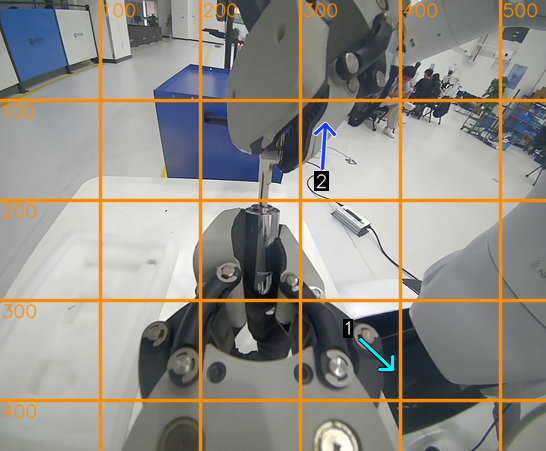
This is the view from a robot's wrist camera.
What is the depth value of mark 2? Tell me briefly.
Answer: The depth is 0.09 m.
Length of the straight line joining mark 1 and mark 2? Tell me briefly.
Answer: About 0.79 m, straight-line.
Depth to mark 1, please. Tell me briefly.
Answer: Estimated at 0.60 m.
